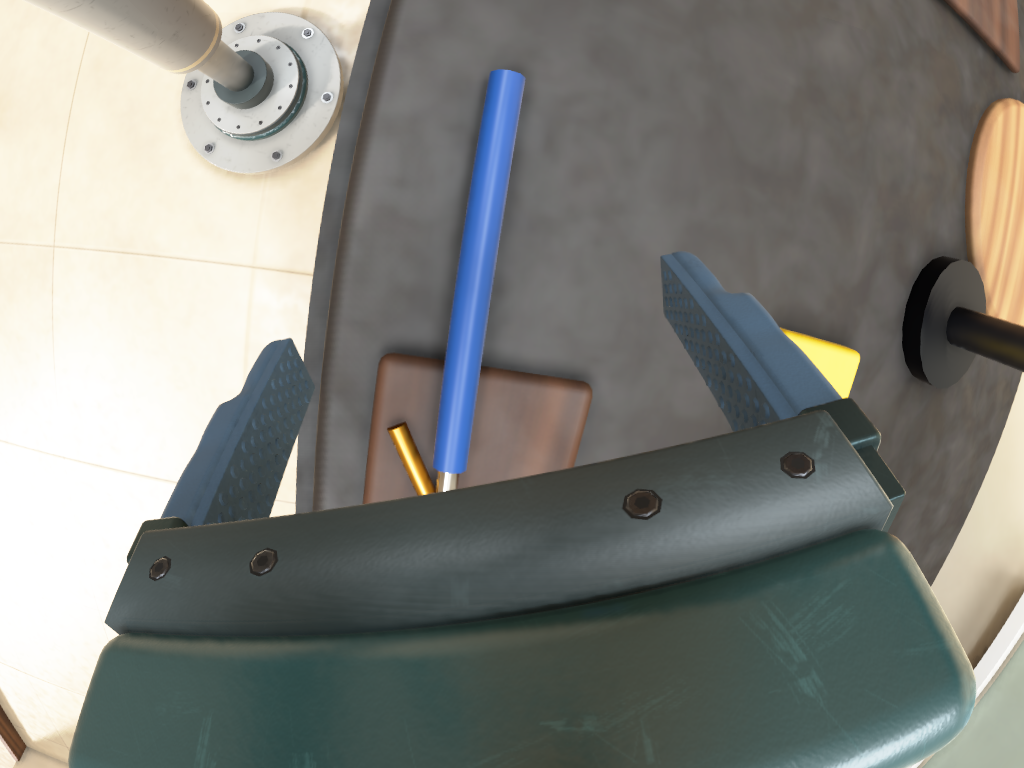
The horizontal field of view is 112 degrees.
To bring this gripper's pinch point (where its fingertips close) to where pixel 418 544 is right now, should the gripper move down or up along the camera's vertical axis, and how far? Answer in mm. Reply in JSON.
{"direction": "down", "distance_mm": 38}

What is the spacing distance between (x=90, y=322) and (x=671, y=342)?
4.520 ft

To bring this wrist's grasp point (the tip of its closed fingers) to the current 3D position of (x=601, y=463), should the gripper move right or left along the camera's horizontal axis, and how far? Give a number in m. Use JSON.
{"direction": "right", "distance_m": 0.022}

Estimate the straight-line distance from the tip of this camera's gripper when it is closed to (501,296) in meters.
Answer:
0.151

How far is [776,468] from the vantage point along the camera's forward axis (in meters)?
0.059

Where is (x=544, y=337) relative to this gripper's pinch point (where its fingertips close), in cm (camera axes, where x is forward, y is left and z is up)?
(15.9, -3.0, 1.0)

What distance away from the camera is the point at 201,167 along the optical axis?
98.2 centimetres

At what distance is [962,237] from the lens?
349 millimetres

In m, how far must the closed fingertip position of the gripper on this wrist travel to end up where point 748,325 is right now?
0.077

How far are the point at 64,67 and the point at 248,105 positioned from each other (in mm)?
657

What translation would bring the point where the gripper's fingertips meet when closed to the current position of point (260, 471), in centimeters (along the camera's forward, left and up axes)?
(-3.5, 5.1, -3.9)

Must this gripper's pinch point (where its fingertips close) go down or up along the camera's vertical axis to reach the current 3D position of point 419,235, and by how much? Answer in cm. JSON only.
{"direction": "up", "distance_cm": 6.4}

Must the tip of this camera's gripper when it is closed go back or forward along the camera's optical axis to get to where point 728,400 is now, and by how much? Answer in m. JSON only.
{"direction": "back", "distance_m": 0.042}

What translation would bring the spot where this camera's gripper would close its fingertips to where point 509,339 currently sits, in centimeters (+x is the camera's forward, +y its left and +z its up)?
(15.6, -0.9, 0.8)

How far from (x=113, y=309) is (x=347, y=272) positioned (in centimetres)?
118.2

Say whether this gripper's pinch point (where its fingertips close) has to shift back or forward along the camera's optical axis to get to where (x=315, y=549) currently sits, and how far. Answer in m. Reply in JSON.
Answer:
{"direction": "back", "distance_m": 0.088}

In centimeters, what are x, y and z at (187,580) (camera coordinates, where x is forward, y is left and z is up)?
(6.2, 4.7, -2.8)

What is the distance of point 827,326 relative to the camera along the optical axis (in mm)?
346

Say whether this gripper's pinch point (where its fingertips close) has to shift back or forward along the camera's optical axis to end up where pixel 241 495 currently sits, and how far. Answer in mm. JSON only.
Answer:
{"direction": "back", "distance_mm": 44}

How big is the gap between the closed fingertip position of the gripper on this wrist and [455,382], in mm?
125
